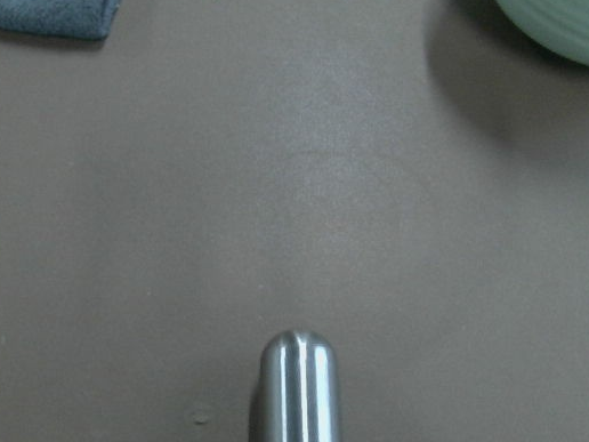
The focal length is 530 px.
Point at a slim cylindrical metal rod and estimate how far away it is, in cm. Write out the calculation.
Position in the image: (298, 385)
Opposite edges: (262, 439), (339, 435)
Apparent size = √((339 - 262)² + (439 - 435)²) = 77 px
Real size ≈ 2.2 cm
Depth = focal length × real size / apparent size = 530 × 2.2 / 77 = 15.1 cm
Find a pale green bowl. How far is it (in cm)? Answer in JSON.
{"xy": [578, 25], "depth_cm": 18.5}
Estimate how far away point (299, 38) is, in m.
0.235
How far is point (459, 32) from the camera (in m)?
0.235
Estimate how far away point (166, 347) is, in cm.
18.7
